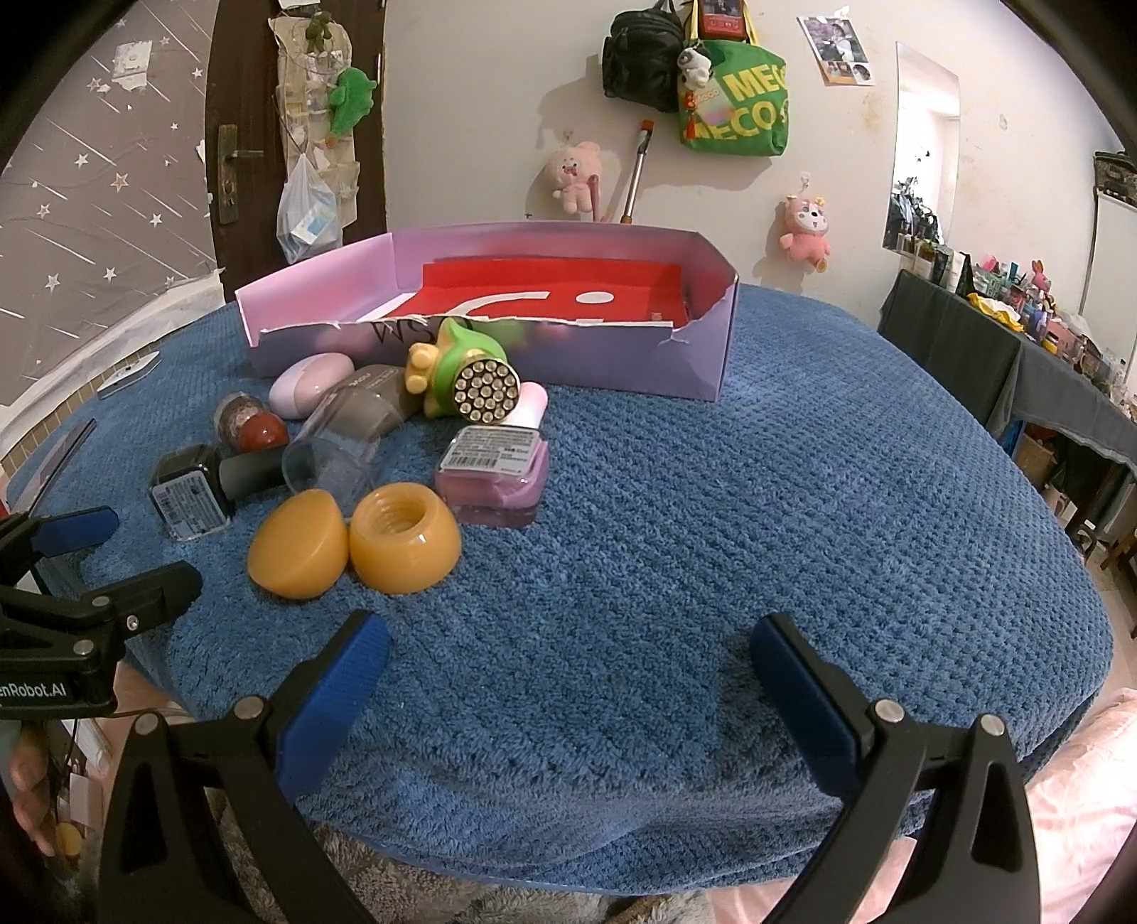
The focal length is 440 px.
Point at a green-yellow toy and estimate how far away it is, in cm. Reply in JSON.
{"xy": [463, 373], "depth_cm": 16.4}
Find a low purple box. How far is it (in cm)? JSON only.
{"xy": [313, 306], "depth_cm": 29.9}
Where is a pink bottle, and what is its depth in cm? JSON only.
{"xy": [491, 476], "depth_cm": 13.7}
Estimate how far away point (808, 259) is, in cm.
108.7
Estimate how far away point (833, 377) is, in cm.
26.0
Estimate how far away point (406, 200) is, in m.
1.222
